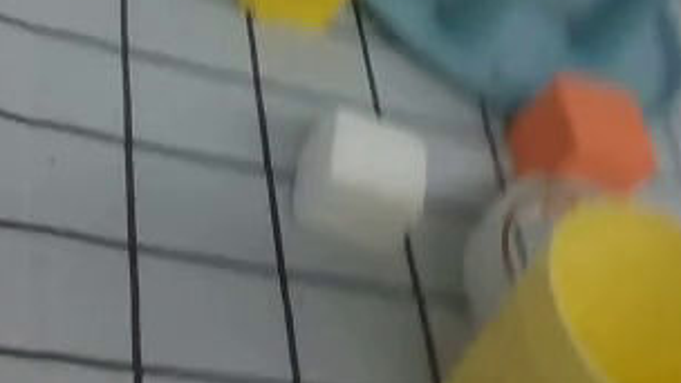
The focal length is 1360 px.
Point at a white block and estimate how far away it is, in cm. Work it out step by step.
Position in the image: (359, 193)
Edges: (299, 157), (423, 203)
Size in the image = √((423 - 299)² + (203 - 157)²) = 132 px
Physical size ≈ 4.4 cm
Distance = focal length × physical size / size in the image = 1360 × 4.4 / 132 = 45.3 cm
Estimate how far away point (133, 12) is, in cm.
46.6
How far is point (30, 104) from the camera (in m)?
0.415
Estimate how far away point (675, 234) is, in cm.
38.1
